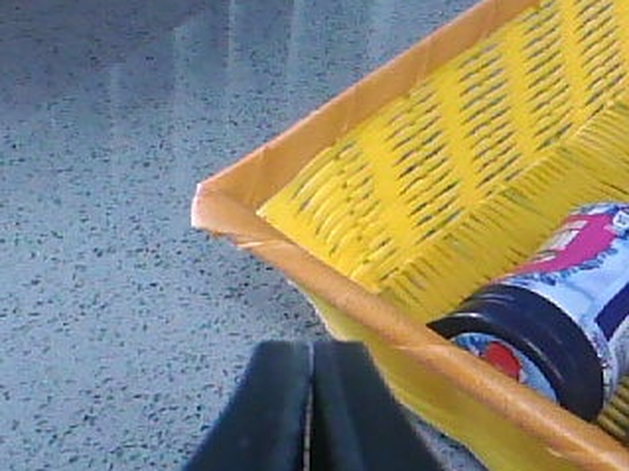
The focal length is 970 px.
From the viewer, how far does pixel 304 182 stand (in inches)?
11.69

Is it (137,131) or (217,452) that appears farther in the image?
(137,131)

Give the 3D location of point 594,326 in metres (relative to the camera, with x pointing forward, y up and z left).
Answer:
(0.271, -0.025, -0.077)

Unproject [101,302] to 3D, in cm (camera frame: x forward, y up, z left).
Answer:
(34.4, -2.3, 7.5)

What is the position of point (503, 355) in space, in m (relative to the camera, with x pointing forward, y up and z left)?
(0.268, -0.033, -0.052)

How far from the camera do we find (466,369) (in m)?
0.230

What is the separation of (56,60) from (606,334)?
293 millimetres

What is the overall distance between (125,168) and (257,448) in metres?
0.324

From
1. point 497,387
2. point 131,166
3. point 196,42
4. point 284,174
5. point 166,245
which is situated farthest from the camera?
point 196,42

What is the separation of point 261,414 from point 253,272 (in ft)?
0.865

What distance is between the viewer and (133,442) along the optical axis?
0.302 m

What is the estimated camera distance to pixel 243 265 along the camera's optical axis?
360 millimetres

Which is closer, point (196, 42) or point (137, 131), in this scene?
point (137, 131)

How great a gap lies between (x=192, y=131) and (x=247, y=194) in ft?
0.495

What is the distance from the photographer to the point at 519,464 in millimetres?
261

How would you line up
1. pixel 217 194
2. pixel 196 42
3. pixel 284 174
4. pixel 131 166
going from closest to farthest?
pixel 217 194 → pixel 284 174 → pixel 131 166 → pixel 196 42

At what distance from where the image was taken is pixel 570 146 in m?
0.410

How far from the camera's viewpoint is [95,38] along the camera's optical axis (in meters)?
0.471

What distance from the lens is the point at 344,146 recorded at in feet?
1.013

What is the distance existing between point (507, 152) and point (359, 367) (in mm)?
292

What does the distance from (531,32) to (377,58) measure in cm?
11.1

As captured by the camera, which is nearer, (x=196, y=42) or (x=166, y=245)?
(x=166, y=245)

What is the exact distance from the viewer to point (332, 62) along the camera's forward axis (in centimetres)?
46.9
